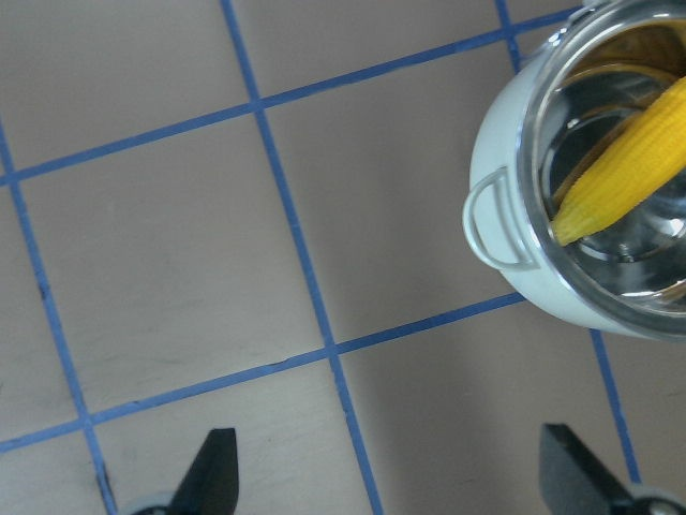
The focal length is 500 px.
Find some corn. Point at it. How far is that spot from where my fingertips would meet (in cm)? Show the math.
Where the fingertips would meet: pixel (384, 437), depth ≈ 16.0 cm
Corn: pixel (646, 156), depth ≈ 36.9 cm
Forward = object depth - fingertip depth = 36.9 - 16.0 = 20.9 cm
Right of the fingertips ≈ 21.2 cm
Down from the fingertips ≈ -13.3 cm
Distance = sqrt(forward^2 + right^2 + down^2) = sqrt(20.9^2 + 21.2^2 + (-13.3)^2) = 32.6 cm
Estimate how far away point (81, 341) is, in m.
0.459
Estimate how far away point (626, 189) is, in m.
0.372
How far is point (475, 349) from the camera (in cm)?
45.9
